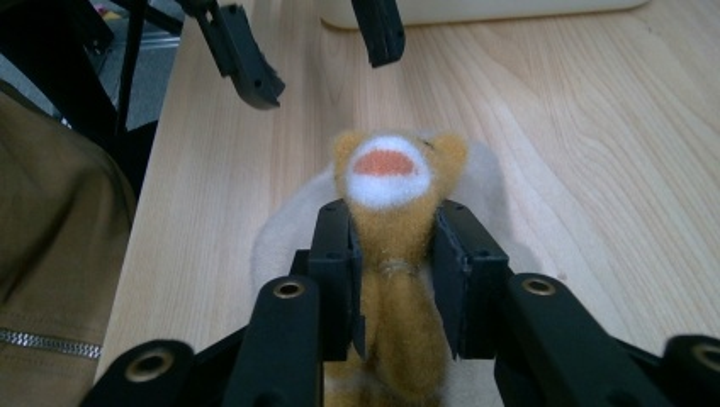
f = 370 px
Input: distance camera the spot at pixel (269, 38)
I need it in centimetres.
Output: Estimated at 29.2cm.
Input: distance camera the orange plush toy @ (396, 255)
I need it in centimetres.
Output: Estimated at 9.5cm.
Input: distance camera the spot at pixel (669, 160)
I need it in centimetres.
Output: Estimated at 21.2cm.
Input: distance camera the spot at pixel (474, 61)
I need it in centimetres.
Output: Estimated at 26.1cm.
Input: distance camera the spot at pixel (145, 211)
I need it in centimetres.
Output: Estimated at 22.3cm.
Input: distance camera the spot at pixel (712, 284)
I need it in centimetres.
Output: Estimated at 17.8cm.
